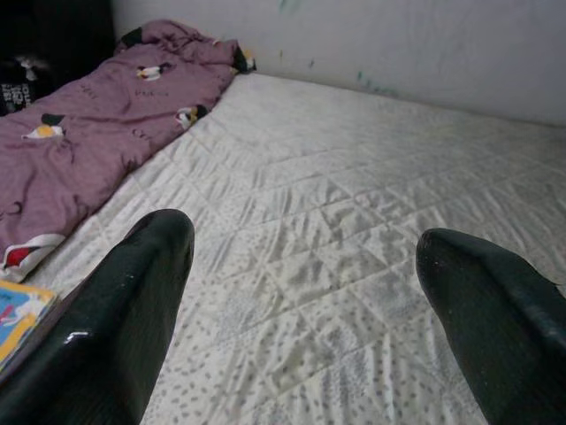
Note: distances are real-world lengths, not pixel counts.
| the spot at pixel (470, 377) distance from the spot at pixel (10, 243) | 62.9 centimetres |
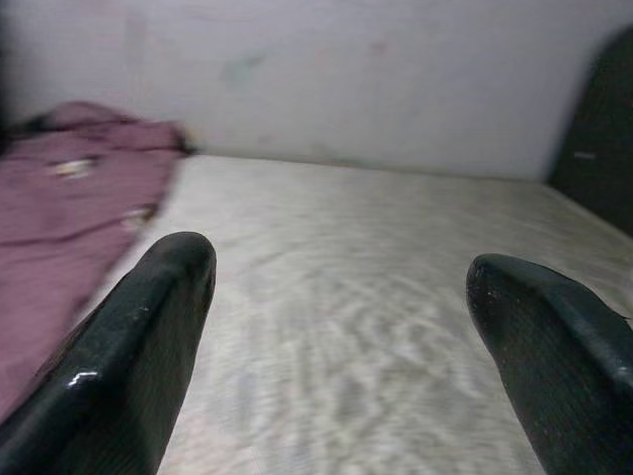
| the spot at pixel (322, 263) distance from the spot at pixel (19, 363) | 51.2 centimetres |
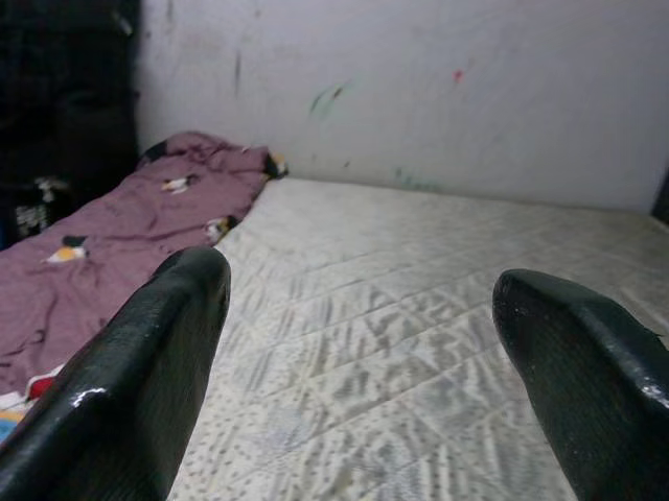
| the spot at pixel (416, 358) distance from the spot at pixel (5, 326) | 66.0 centimetres |
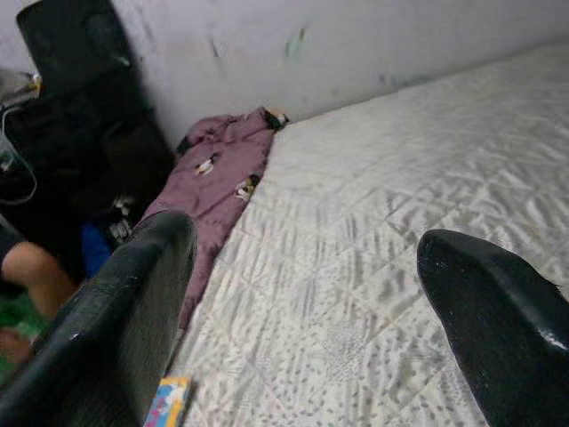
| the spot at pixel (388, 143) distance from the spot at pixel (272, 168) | 37.0 centimetres |
